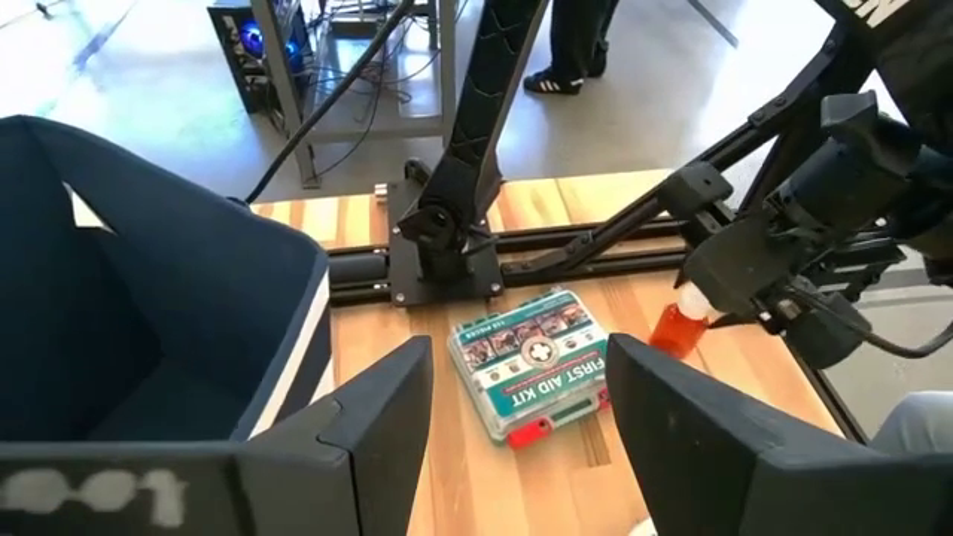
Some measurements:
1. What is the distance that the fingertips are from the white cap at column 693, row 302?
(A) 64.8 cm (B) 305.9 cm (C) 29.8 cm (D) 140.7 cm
(C) 29.8 cm
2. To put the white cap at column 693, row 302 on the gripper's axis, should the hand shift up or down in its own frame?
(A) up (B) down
(B) down
